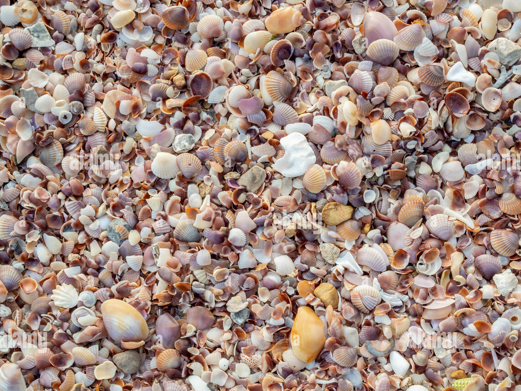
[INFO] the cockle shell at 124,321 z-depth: 354 mm
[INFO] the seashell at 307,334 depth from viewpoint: 346 mm
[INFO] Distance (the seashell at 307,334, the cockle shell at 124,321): 104 mm
